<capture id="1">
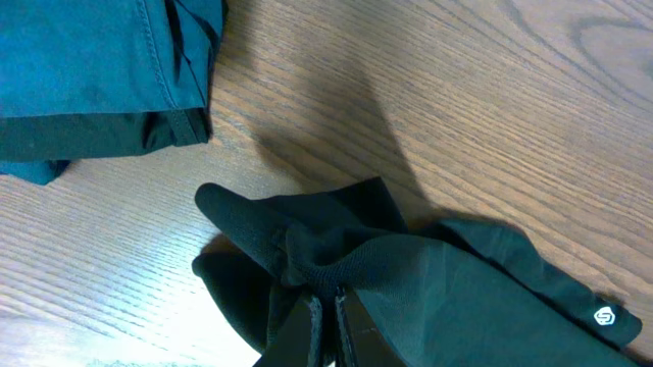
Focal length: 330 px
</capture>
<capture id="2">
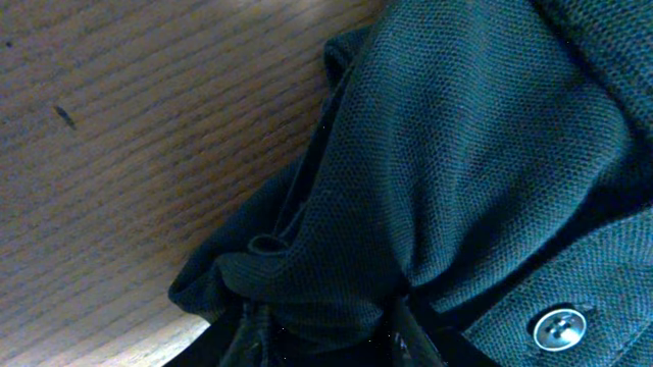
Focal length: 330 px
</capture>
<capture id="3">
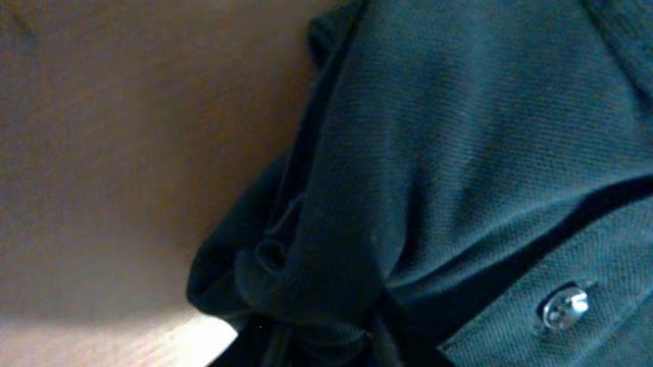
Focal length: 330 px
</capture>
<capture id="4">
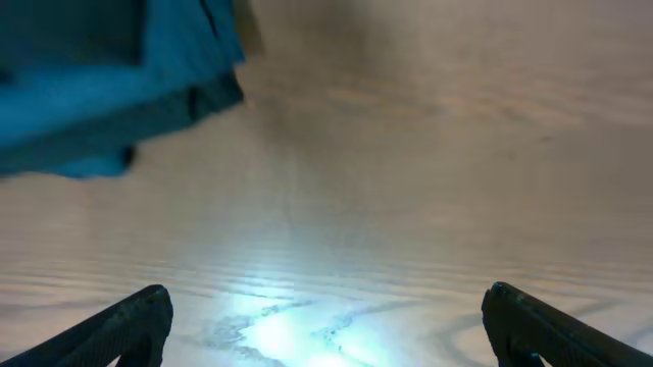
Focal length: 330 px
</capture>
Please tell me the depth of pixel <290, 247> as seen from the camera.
About 0.310 meters
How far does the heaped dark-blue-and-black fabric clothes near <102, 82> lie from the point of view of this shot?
About 0.211 meters
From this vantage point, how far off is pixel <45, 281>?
About 0.292 meters
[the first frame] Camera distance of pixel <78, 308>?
About 0.268 meters
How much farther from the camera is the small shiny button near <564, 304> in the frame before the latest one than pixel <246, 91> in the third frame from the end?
0.025 meters
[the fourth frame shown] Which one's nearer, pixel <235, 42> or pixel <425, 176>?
Pixel <235, 42>
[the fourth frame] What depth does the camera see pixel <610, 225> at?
About 0.336 meters
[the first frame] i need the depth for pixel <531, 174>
About 0.338 meters
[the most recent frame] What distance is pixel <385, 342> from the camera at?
About 0.315 meters
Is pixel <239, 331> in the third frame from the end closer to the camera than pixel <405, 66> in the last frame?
Yes
